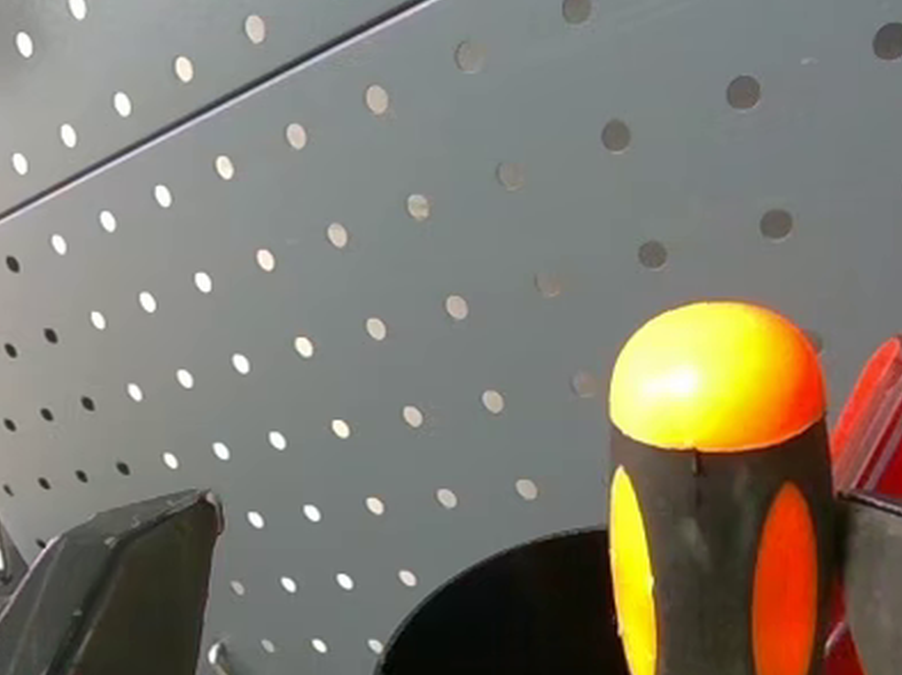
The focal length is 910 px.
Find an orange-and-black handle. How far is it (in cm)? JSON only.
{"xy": [721, 508], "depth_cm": 9.6}
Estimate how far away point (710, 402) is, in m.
0.09
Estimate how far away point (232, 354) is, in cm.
26.5
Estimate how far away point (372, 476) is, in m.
0.26
